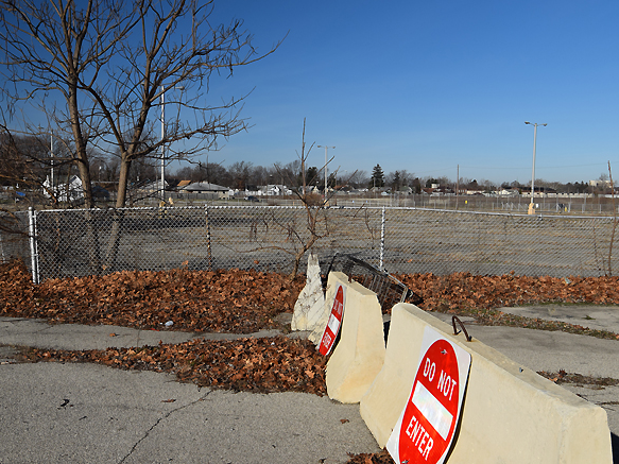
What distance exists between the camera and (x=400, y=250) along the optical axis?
588 inches

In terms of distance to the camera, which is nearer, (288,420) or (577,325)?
(288,420)

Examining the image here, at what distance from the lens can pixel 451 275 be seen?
1037cm

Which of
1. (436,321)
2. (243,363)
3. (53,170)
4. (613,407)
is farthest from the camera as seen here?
(53,170)

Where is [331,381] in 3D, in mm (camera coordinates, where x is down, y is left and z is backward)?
(1500, -225, -4809)

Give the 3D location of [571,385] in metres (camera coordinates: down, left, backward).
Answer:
(1.59, -2.70, -4.91)

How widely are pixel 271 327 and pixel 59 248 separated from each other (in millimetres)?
5527

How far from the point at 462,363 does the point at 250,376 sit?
2.86 meters

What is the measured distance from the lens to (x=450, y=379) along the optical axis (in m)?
2.96

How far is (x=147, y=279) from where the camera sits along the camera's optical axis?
9300 millimetres

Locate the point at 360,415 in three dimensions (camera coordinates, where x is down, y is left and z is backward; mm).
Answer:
(1629, -453, -4255)

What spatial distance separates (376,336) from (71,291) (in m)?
6.71

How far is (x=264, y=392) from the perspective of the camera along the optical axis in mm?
4781

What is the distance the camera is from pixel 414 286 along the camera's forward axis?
361 inches

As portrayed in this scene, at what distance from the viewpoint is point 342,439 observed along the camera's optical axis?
386 cm

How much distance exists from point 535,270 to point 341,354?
9153 millimetres

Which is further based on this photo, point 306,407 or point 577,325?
point 577,325

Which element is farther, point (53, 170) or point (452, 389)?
point (53, 170)

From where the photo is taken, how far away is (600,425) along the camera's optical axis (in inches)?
81.2

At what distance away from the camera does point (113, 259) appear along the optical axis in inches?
403

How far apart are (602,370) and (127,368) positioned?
17.6ft

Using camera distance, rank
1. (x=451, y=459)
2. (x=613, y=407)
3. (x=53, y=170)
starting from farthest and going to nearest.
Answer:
1. (x=53, y=170)
2. (x=613, y=407)
3. (x=451, y=459)

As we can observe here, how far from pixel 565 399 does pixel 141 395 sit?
3.89 meters
